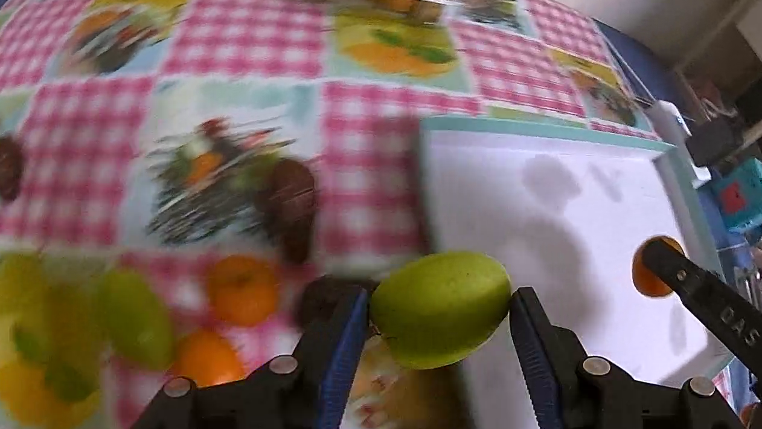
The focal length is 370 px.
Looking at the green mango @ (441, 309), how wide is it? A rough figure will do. approximately 2 inches
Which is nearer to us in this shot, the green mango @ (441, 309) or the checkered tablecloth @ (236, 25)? the green mango
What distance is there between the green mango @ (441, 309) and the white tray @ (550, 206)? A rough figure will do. approximately 7 inches
